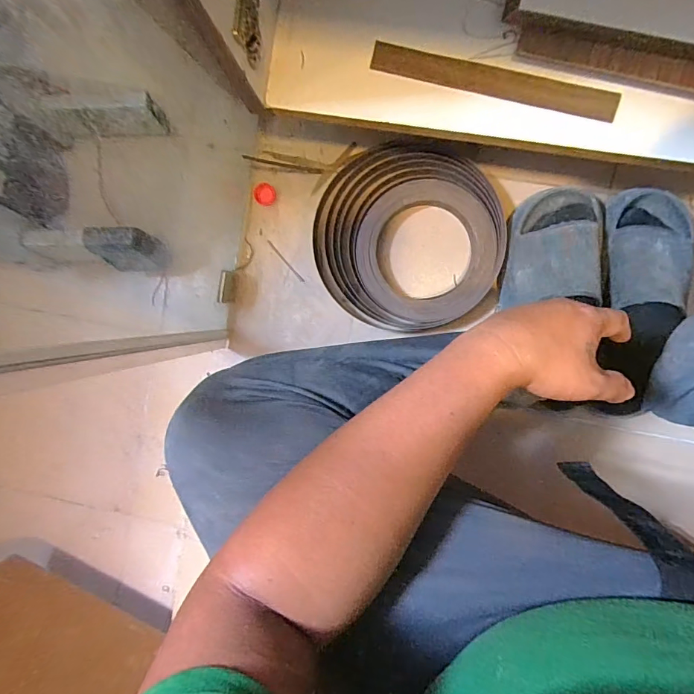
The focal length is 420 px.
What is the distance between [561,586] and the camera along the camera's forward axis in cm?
29.1

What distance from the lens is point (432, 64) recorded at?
17.26 inches

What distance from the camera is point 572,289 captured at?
0.477 metres

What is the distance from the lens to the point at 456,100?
43.9 centimetres

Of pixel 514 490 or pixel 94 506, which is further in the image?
pixel 94 506

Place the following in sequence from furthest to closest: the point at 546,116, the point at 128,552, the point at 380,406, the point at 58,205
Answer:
1. the point at 128,552
2. the point at 58,205
3. the point at 546,116
4. the point at 380,406

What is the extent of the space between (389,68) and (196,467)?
430mm

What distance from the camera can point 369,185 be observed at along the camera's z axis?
56.8 centimetres

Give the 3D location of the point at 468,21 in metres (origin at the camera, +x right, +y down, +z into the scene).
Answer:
(0.123, -0.330, 0.431)

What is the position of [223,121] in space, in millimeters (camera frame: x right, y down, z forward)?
(-183, -336, 630)

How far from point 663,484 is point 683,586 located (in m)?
0.389

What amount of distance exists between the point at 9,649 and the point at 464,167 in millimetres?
927

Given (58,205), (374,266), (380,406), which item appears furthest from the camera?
(58,205)

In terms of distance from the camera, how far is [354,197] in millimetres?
571

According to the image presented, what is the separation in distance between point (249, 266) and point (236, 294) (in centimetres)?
4.4

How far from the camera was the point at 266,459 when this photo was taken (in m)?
0.331

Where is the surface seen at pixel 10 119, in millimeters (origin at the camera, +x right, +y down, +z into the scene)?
(-449, -303, 566)

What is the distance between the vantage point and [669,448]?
0.590 meters

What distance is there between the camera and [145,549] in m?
0.719

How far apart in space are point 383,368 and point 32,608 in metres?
0.668

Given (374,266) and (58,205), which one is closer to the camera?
(374,266)

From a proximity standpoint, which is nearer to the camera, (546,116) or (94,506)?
(546,116)
